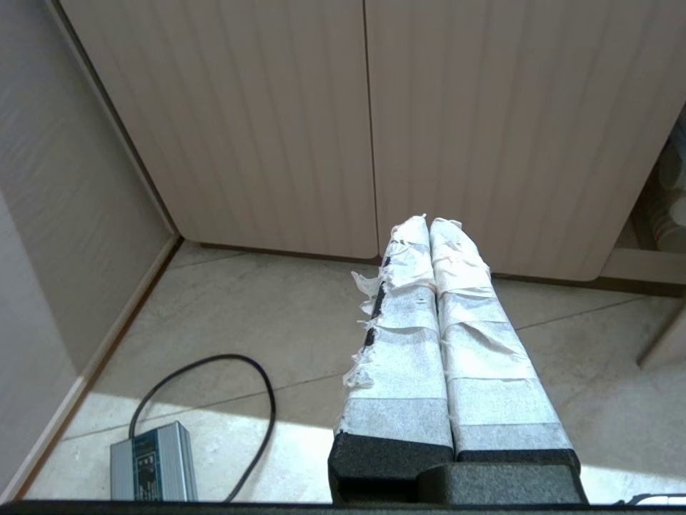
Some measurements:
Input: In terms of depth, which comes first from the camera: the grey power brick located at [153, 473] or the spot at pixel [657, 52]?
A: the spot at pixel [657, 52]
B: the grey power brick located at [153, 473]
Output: A: the spot at pixel [657, 52]
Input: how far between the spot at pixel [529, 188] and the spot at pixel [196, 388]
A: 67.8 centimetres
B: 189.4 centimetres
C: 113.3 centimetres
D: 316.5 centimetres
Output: A: 67.8 centimetres
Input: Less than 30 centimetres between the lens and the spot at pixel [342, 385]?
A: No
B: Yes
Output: A: No
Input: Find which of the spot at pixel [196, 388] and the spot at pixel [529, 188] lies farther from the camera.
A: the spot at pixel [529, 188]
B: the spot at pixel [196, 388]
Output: B: the spot at pixel [196, 388]
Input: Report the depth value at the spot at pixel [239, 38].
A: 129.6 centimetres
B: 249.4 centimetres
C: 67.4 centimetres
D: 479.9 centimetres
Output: C: 67.4 centimetres
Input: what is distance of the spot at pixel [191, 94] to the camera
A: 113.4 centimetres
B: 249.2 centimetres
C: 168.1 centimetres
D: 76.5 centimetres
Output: D: 76.5 centimetres
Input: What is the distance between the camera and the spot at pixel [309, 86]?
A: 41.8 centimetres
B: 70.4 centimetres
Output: B: 70.4 centimetres
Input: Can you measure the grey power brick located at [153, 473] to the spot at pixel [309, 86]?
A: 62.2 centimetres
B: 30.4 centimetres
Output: A: 62.2 centimetres
